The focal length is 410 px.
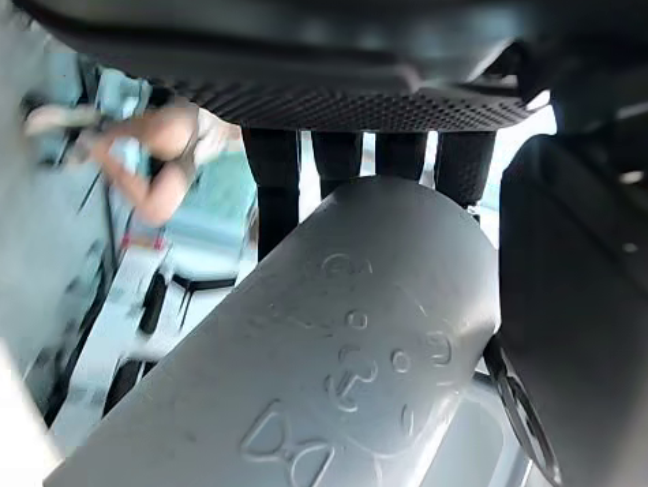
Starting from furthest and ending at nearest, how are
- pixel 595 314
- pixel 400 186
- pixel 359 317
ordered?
pixel 400 186 > pixel 359 317 > pixel 595 314

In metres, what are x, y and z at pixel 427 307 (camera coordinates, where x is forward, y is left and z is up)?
(0.090, -0.024, -0.014)

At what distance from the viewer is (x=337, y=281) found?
0.294 feet

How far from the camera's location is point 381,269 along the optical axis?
0.093m

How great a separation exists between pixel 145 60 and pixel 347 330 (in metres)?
0.056

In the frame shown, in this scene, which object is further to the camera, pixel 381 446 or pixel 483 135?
pixel 483 135

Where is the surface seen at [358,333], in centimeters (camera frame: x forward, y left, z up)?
(8.1, -0.7, -1.8)

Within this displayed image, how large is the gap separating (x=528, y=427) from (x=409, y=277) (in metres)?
0.039

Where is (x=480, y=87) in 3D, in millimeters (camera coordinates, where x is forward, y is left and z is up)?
(59, -23, 23)

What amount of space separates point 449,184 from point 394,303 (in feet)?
0.161

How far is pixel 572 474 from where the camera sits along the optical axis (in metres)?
0.067

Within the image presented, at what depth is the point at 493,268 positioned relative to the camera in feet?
0.323

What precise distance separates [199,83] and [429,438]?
0.077 m

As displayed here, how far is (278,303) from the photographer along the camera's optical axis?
0.282 feet

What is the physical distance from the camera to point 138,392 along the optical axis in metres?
0.080

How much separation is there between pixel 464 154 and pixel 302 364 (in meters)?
0.071

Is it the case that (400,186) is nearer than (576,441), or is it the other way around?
(576,441)

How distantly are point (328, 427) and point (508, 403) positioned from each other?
0.138 feet

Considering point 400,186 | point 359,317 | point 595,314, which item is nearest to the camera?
point 595,314

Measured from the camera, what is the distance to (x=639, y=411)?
50 millimetres

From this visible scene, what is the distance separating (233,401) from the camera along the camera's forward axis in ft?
0.229

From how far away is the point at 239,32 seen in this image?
52 mm

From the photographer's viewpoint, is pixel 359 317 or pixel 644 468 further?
pixel 359 317
